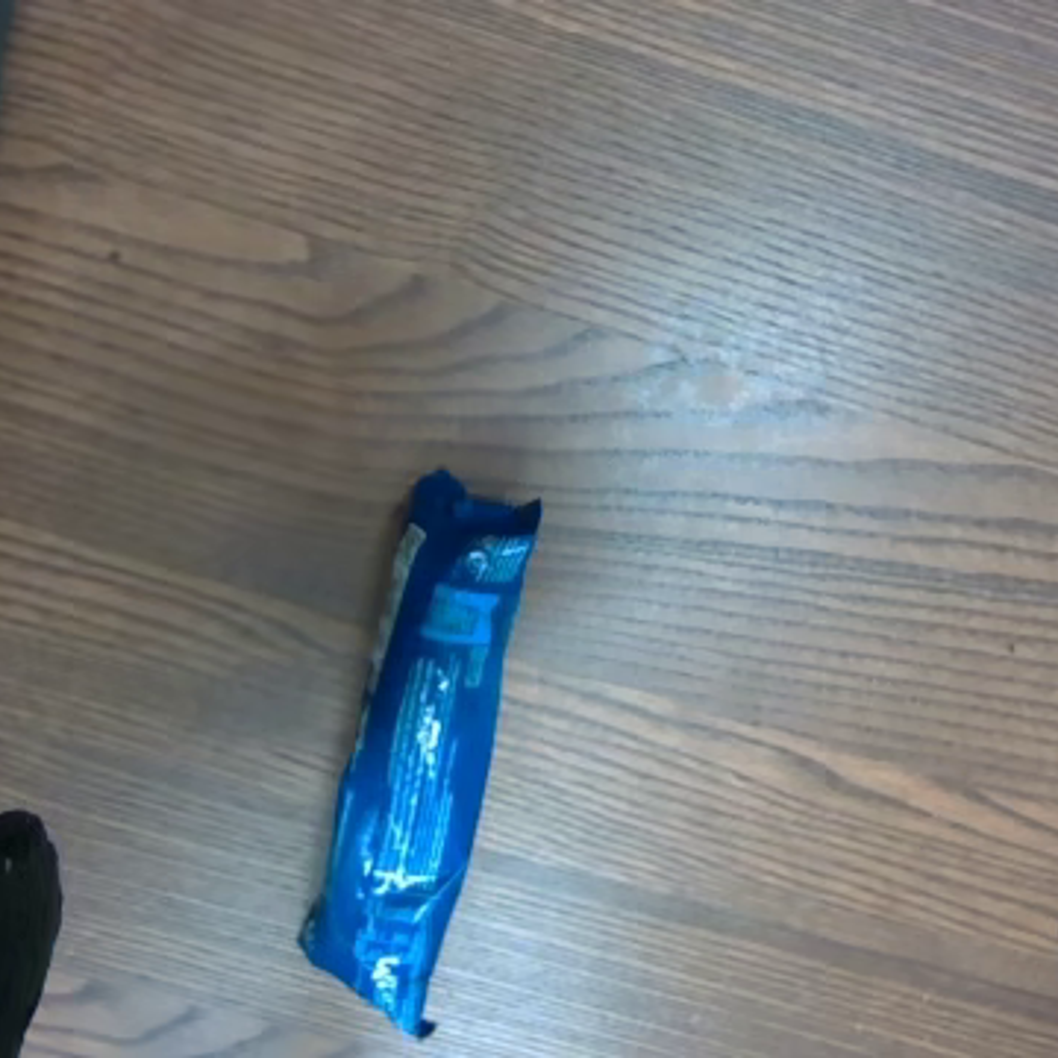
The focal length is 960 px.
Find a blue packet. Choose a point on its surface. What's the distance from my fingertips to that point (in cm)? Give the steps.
Where the fingertips would meet: at (537, 868), depth ≈ 9.5 cm
Blue packet: at (415, 777), depth ≈ 30.8 cm
Forward = object depth - fingertip depth = 30.8 - 9.5 = 21.3 cm
Right of the fingertips ≈ -4.1 cm
Down from the fingertips ≈ 4.6 cm
Straight-line distance = √(forward² + right² + down²) = √(21.3² + (-4.1)² + 4.6²) = 22.2 cm
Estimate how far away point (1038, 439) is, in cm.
34.1
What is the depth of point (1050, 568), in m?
0.348
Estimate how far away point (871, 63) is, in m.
0.320
